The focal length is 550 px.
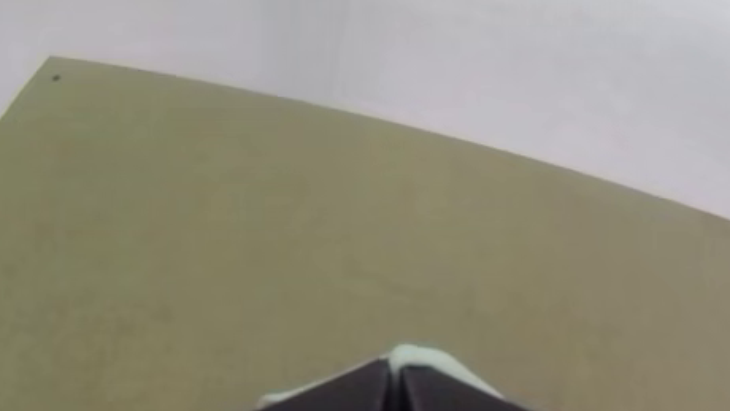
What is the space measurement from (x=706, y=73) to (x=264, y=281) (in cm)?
45.0

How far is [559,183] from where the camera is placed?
1.348 ft

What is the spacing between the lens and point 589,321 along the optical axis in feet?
1.085

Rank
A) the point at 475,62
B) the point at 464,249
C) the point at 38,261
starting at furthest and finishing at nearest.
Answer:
the point at 475,62
the point at 464,249
the point at 38,261

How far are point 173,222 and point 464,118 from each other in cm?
32.2

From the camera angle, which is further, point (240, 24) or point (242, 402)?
point (240, 24)

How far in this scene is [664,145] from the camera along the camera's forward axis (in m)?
0.519

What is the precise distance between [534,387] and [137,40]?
0.489 m

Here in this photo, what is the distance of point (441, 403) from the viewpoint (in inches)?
2.62

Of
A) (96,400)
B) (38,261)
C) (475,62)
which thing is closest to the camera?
(96,400)

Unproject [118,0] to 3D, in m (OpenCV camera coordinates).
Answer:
(-0.249, -0.207, 0.485)

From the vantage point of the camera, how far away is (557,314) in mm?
330

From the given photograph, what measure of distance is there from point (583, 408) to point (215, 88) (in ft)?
1.126

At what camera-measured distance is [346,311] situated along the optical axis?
0.304 m

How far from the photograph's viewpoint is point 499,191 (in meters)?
0.391

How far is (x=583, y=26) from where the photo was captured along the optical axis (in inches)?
17.55

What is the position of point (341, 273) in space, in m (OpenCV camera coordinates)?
(-0.014, 0.040, 0.321)

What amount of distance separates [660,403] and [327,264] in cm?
23.2

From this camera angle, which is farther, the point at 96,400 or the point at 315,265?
the point at 315,265

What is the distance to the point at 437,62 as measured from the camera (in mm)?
499

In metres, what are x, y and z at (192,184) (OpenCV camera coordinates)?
(-0.111, -0.014, 0.342)

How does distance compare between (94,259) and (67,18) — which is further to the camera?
(67,18)

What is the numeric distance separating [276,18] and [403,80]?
0.135m
